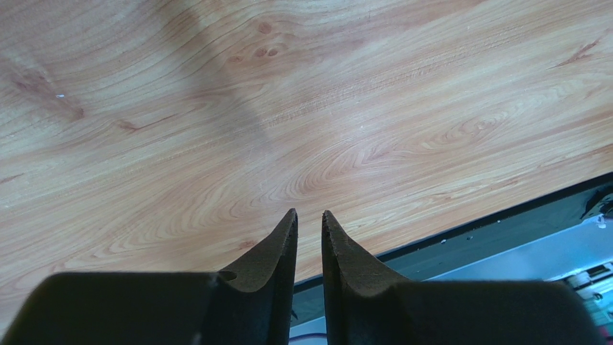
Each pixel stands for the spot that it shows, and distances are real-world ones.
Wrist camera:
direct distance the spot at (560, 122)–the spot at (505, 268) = 396 mm
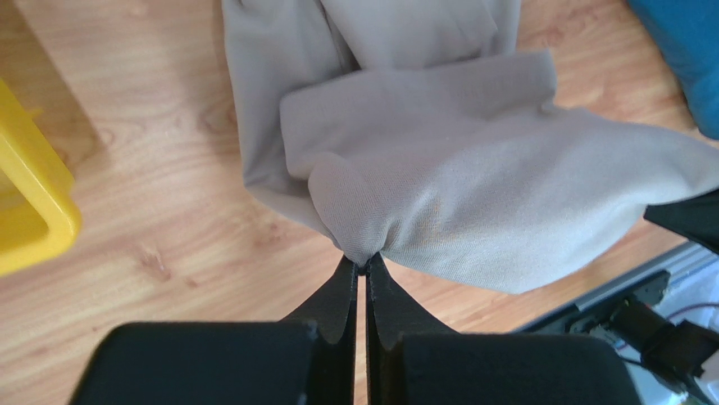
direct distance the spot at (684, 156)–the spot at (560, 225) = 81 mm
